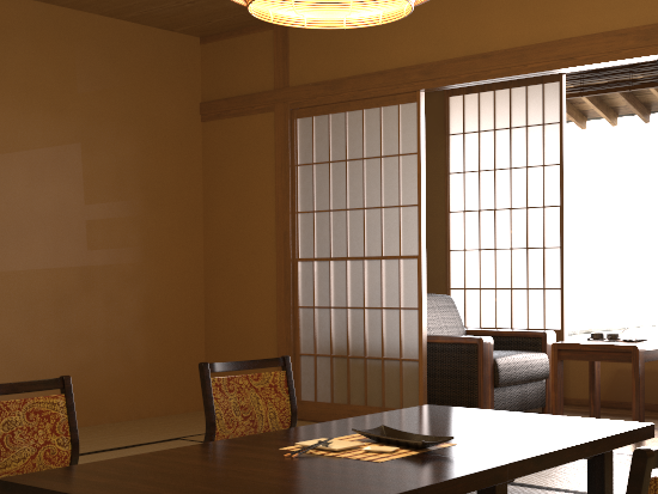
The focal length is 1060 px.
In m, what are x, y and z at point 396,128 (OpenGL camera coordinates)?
(0.64, 1.11, -10.02)

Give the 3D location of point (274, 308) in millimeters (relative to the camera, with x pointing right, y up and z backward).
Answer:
(-344, -389, -6738)

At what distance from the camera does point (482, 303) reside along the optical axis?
40.5 ft

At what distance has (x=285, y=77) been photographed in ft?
21.9

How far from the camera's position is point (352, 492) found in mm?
2593

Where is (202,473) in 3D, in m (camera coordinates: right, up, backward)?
(-0.35, -0.62, -2.89)

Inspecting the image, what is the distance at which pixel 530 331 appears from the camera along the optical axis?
266 inches

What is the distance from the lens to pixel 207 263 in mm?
7152

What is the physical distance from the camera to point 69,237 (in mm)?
6383

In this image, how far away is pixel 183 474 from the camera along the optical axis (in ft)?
9.43

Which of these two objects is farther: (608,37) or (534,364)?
(534,364)

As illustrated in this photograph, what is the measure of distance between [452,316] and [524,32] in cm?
215

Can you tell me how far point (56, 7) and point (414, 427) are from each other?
12.7 feet

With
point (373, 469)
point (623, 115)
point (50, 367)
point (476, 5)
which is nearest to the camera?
point (373, 469)

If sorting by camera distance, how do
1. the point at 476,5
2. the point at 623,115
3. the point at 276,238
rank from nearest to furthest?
the point at 476,5, the point at 276,238, the point at 623,115

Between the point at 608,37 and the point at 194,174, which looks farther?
the point at 194,174

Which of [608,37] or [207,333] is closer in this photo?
[608,37]

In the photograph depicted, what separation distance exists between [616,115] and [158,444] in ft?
16.7

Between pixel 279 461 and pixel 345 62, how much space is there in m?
3.75

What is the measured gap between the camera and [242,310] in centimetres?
693

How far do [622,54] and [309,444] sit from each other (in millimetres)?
2882

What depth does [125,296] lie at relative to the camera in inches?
263

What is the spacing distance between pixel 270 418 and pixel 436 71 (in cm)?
236
